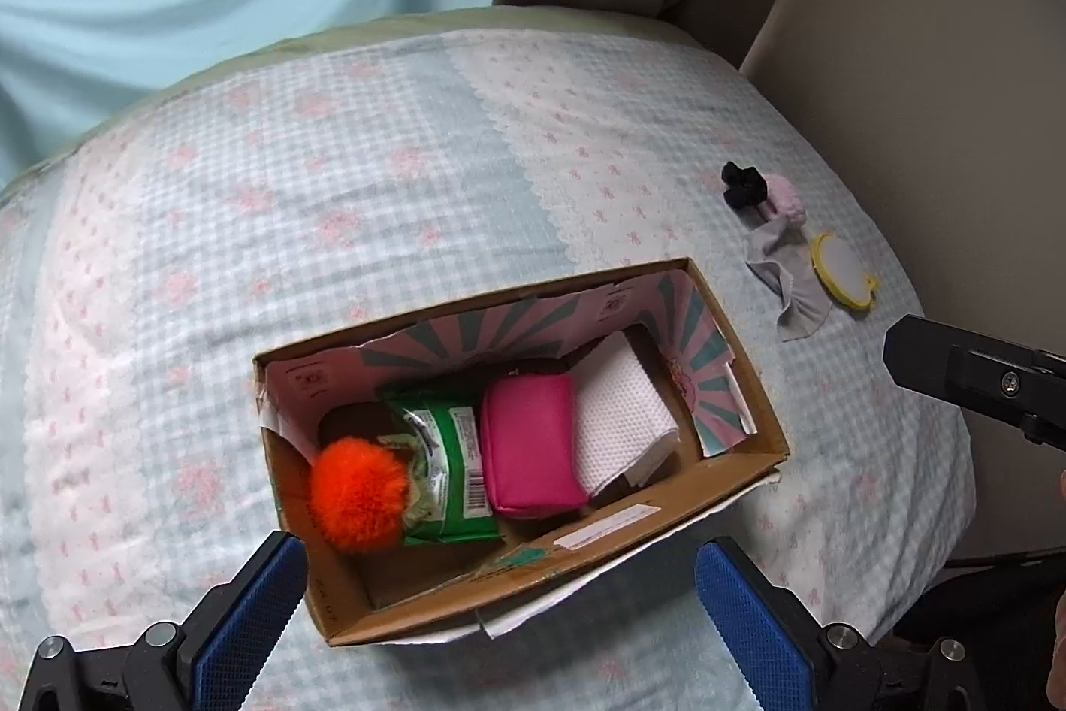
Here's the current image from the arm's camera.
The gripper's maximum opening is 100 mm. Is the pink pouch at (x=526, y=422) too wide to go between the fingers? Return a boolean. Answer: false
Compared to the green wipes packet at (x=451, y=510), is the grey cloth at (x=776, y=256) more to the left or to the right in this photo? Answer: right
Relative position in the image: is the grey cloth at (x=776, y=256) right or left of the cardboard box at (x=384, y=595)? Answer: right
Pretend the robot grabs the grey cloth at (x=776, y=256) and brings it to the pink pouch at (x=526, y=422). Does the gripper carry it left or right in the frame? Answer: left
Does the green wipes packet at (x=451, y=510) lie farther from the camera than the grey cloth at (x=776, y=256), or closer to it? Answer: closer
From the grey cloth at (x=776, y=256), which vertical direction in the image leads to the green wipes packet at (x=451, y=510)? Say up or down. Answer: down
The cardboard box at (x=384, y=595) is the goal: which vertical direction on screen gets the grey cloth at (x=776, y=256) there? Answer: down
